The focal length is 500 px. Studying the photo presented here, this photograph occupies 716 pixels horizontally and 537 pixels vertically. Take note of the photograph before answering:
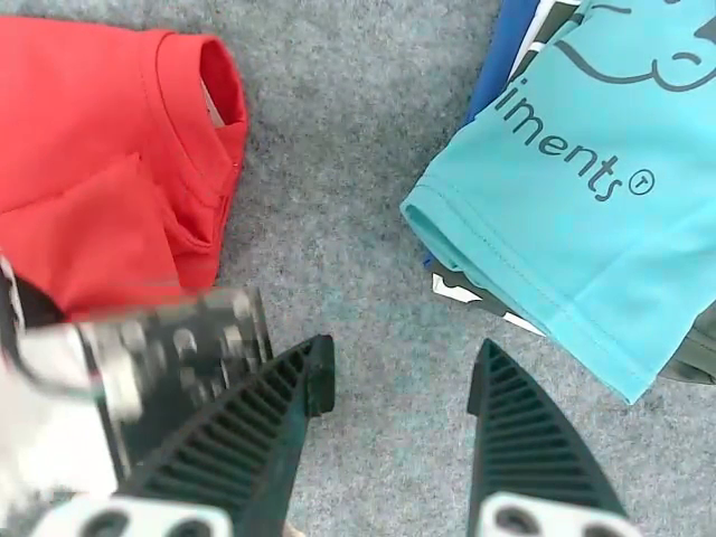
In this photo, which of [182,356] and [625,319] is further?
[625,319]

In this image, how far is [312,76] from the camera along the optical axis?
0.254 m

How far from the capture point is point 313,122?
25.7 centimetres

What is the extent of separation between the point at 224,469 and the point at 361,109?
21.2cm

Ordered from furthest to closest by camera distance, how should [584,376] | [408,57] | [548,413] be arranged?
[584,376] → [408,57] → [548,413]

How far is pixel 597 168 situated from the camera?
0.735 feet

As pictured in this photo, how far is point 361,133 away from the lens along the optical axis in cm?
26.2

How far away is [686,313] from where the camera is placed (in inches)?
8.90

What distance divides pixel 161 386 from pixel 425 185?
14.0 centimetres

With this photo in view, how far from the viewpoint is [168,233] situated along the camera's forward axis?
22.4 centimetres

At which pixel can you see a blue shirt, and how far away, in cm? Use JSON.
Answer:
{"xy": [509, 46], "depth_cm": 24.4}

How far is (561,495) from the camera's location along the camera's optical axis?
81 mm

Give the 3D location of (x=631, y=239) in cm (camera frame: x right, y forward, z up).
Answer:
(11.8, 22.8, 1.3)

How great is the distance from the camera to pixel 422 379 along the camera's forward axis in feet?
0.933

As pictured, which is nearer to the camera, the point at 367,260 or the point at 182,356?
the point at 182,356

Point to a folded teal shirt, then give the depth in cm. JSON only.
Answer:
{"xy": [581, 168], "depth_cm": 22.4}

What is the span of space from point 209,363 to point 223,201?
131mm

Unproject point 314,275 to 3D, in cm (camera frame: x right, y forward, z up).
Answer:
(-2.9, 26.7, -0.4)

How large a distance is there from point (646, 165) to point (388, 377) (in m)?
0.165
